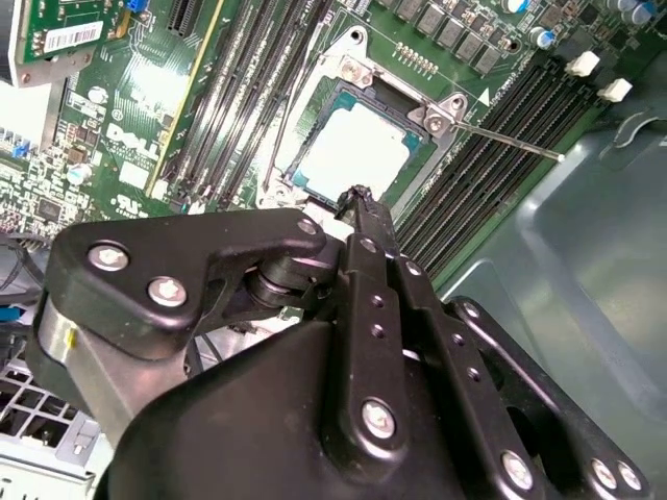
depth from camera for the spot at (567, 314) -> 16.9 centimeters
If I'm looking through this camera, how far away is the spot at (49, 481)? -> 23.5 centimeters
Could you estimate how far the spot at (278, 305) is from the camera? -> 11.1 centimeters
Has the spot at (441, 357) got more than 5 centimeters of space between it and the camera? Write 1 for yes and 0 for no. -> 1
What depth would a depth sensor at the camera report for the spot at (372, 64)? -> 18.5 centimeters
